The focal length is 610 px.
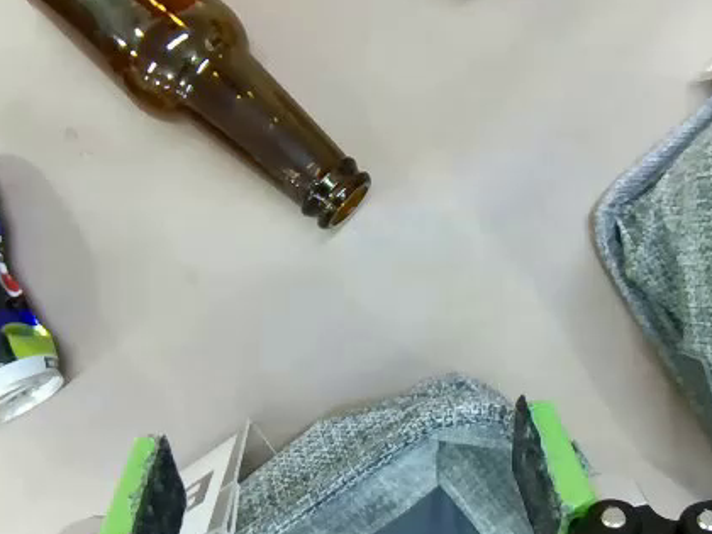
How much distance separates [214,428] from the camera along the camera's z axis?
9.66 inches

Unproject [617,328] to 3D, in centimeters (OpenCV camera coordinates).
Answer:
(10.8, 2.5, 23.5)

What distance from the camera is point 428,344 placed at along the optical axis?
24.1 cm

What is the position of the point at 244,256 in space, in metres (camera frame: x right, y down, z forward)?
(-0.046, -0.004, 0.251)

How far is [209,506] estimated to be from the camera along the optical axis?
183mm

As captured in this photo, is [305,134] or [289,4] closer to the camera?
[305,134]

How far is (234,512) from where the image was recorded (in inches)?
6.83

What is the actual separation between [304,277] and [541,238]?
0.10 m

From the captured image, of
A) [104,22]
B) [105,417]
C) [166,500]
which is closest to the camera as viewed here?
[166,500]

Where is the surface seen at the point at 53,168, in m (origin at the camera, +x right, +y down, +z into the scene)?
(-0.144, -0.047, 0.264)

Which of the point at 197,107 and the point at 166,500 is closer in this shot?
the point at 166,500

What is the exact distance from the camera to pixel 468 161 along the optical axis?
247mm

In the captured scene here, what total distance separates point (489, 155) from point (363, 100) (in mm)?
58

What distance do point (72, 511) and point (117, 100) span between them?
0.638ft

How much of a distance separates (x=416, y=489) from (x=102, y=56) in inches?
8.61

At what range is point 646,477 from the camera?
227mm

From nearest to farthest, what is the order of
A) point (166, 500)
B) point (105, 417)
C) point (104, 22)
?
1. point (166, 500)
2. point (104, 22)
3. point (105, 417)

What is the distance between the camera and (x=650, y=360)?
232mm

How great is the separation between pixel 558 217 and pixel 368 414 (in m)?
0.11

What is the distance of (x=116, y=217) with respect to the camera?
0.26 m

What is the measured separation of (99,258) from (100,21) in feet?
0.34

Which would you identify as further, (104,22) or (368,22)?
(368,22)

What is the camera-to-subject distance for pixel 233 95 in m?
0.22
